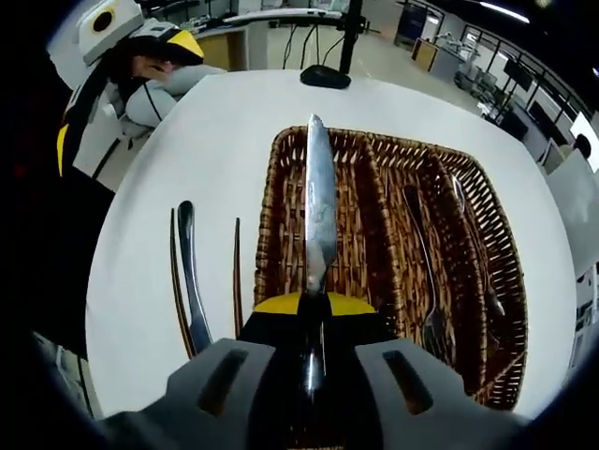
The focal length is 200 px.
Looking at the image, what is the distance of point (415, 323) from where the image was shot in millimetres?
129

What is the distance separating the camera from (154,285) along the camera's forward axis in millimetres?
127

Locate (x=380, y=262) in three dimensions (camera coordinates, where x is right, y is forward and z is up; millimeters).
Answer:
(54, 140, -39)

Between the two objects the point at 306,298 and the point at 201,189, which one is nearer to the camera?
the point at 306,298

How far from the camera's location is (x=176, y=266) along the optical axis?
0.140m

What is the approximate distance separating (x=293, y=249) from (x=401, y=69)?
3.822m

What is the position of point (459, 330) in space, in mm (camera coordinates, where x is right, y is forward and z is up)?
(137, 117, -109)

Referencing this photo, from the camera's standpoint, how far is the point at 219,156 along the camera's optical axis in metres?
0.212

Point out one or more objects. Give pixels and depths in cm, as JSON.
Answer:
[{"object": "knife", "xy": [318, 211], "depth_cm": 11.4}, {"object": "wicker tray", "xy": [378, 150], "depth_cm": 18.9}, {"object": "fork", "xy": [432, 323], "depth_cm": 12.7}, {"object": "white table", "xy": [215, 122], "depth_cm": 24.9}]

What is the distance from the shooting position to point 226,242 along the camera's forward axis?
0.523ft

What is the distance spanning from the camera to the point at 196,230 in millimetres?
161

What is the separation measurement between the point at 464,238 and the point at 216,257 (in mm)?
221

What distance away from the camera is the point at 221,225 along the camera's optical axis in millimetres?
167

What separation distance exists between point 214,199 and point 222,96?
9.47 inches

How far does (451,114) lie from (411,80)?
2.947m

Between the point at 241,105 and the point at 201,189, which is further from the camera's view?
the point at 241,105

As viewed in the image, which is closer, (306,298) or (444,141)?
(306,298)

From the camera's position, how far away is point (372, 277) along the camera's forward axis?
0.146 meters
